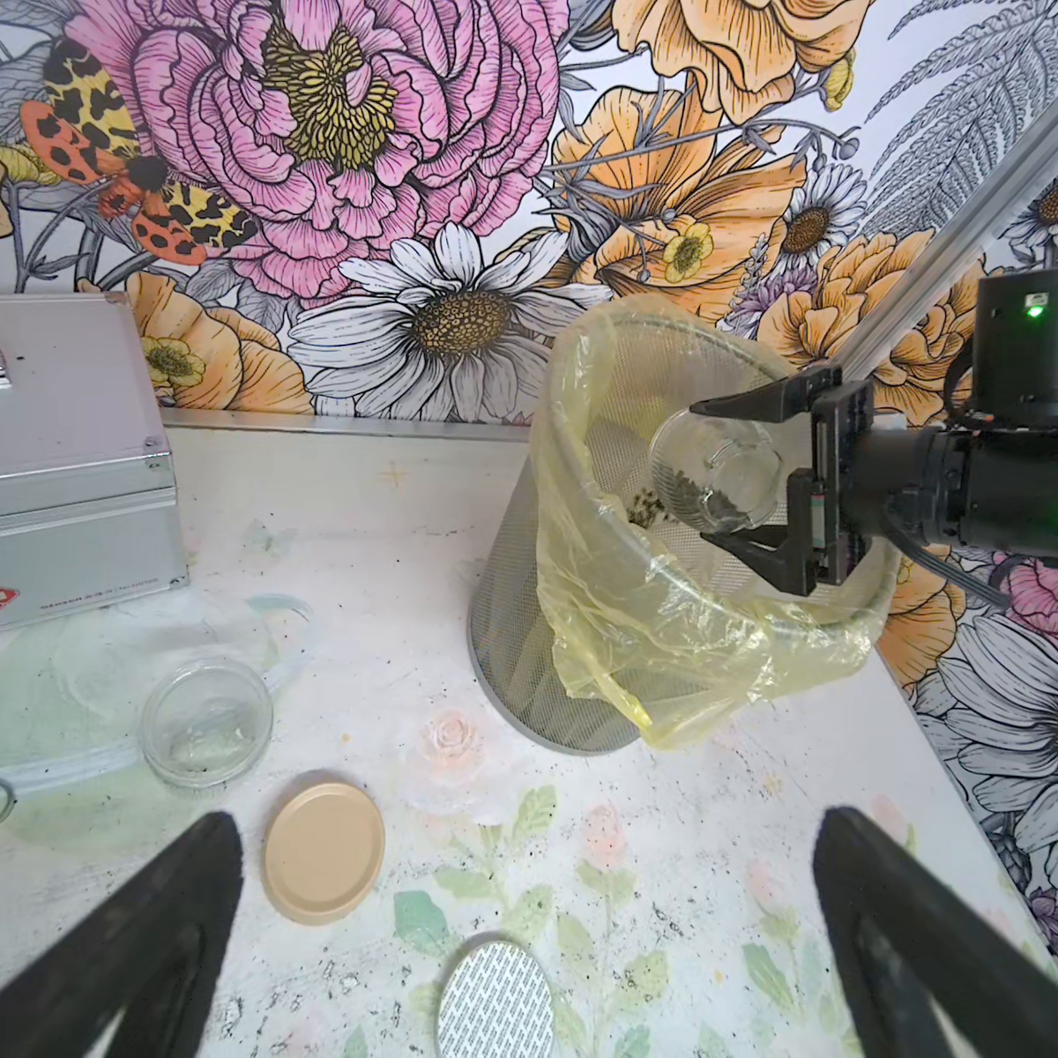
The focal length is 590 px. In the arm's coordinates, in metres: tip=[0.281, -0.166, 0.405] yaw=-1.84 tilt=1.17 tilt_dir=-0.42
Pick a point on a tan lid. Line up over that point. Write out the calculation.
Tan lid: pixel (323, 857)
Where the gripper would land: (332, 976)
Offset right in the picture ≈ -0.019 m
Offset up in the picture ≈ 0.062 m
Picture right, in the arm's axes = (cos(yaw), sin(yaw)) = (cos(-1.84), sin(-1.84)) = (-0.266, -0.964)
Picture up, in the arm's axes = (-sin(yaw), cos(yaw)) = (0.964, -0.266)
Move = offset right * picture right + offset up * picture up = -0.019 * (-0.266, -0.964) + 0.062 * (0.964, -0.266) = (0.065, 0.002) m
Goal = tip + move = (0.281, -0.166) + (0.065, 0.002) = (0.346, -0.164) m
Length of the move = sqrt(0.065^2 + 0.002^2) = 0.065 m
Already lined up (within 0.02 m)? 0.065 >= 0.02, so no
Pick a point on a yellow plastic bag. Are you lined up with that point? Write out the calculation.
Yellow plastic bag: pixel (681, 641)
Where the gripper would land: (332, 976)
Offset right in the picture ≈ 0.137 m
Offset up in the picture ≈ 0.130 m
Picture right, in the arm's axes = (cos(yaw), sin(yaw)) = (cos(-1.84), sin(-1.84)) = (-0.266, -0.964)
Picture up, in the arm's axes = (-sin(yaw), cos(yaw)) = (0.964, -0.266)
Move = offset right * picture right + offset up * picture up = 0.137 * (-0.266, -0.964) + 0.130 * (0.964, -0.266) = (0.089, -0.167) m
Goal = tip + move = (0.281, -0.166) + (0.089, -0.167) = (0.370, -0.333) m
Length of the move = sqrt(0.089^2 + (-0.167)^2) = 0.189 m
Lined up (within 0.02 m)? 0.189 >= 0.02, so no
